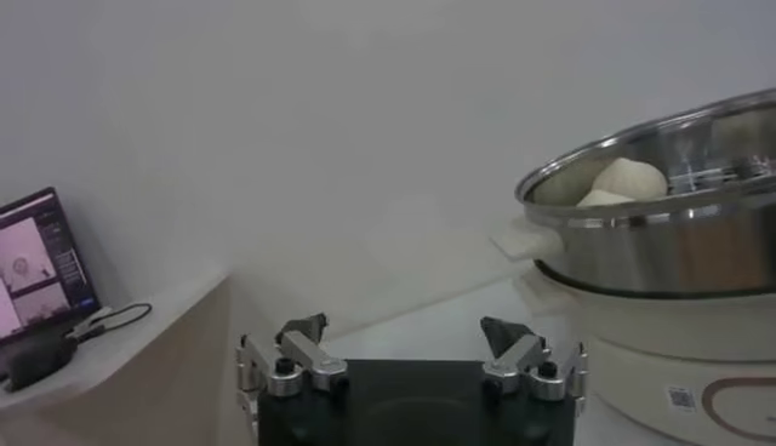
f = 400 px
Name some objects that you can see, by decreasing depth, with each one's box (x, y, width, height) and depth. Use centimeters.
- laptop: [0, 188, 101, 182], 74.3 cm
- black electronic device: [5, 337, 73, 54], 50.3 cm
- white steamed bun: [592, 158, 76, 42], 43.3 cm
- white steamed bun: [576, 189, 58, 18], 36.9 cm
- white electric steamer pot: [492, 90, 284, 356], 26.8 cm

